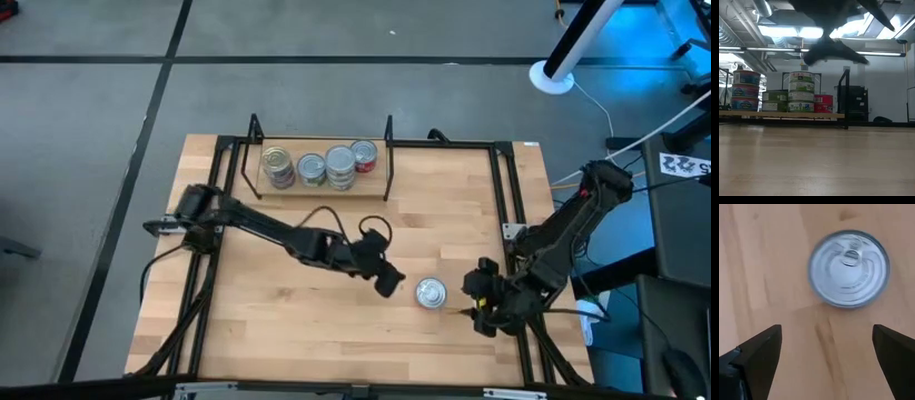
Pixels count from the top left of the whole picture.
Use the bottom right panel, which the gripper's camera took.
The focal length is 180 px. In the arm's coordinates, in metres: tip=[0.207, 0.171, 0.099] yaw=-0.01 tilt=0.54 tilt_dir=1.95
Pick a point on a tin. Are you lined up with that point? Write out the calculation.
Tin: at (848, 269)
Spot straight below the gripper: (841, 329)
Offset right in the image ≈ 0.011 m
Offset up in the image ≈ 0.066 m
Image right, in the arm's axes = (cos(yaw), sin(yaw)) = (cos(-0.01), sin(-0.01)) = (1.000, -0.010)
Image up, in the arm's axes = (-sin(yaw), cos(yaw)) = (0.010, 1.000)
Move = offset right × image right + offset up × image up = 0.011 × (1.000, -0.010) + 0.066 × (0.010, 1.000) = (0.012, 0.066) m
Target = tip + move = (0.207, 0.171) + (0.012, 0.066) = (0.219, 0.237) m
Distance to move = √(0.012² + 0.066²) = 0.067 m
Lined up (within 0.02 m)? 0.067 ≥ 0.02, so no
